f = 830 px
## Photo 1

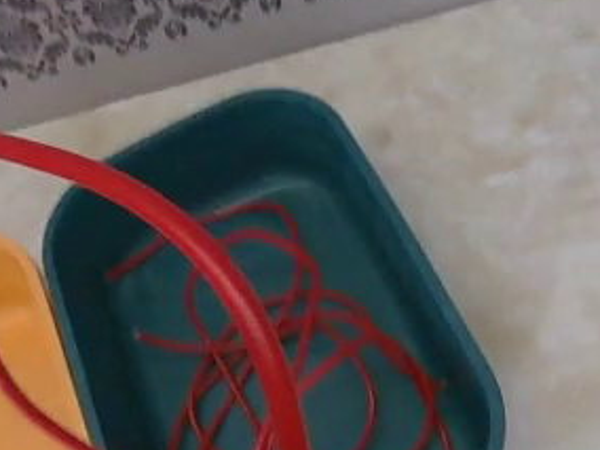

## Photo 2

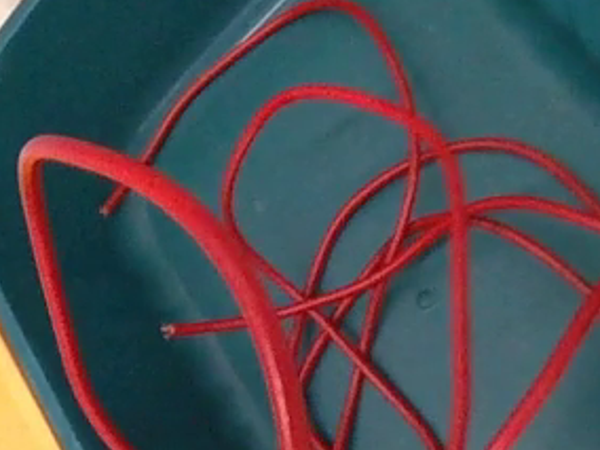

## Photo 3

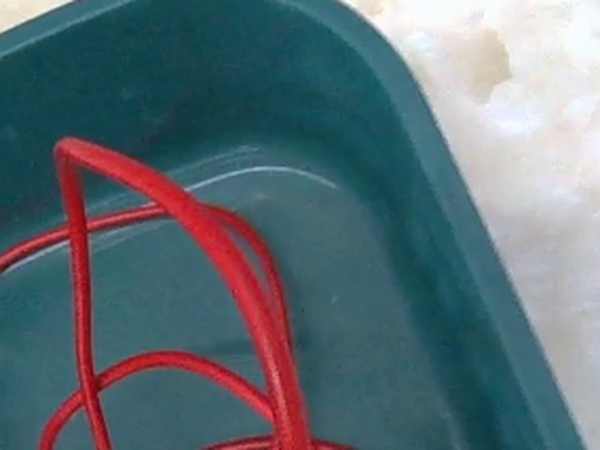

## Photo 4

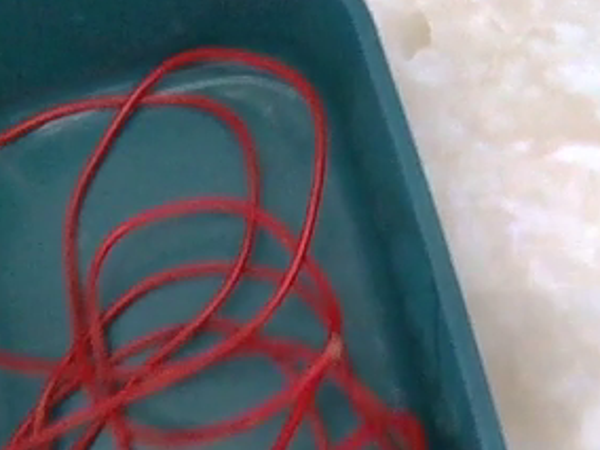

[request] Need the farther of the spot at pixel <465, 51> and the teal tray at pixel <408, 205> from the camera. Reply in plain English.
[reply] The spot at pixel <465, 51> sits farther back.
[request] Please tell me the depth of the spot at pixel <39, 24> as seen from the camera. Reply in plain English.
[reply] I'd estimate 0.268 meters.
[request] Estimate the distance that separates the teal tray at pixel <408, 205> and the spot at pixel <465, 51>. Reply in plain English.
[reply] Looks like 0.107 meters.
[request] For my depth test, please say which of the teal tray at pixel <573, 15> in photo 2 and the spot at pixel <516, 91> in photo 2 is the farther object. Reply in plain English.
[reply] My answer is the spot at pixel <516, 91> in photo 2.
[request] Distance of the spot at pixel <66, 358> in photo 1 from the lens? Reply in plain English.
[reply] Approximately 0.379 meters.
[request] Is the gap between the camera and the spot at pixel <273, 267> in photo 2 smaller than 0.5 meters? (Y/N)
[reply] Y
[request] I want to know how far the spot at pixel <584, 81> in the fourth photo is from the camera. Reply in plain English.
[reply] Somewhere near 0.301 meters.
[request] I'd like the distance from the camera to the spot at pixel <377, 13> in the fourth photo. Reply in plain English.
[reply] It's roughly 0.315 meters from the lens.
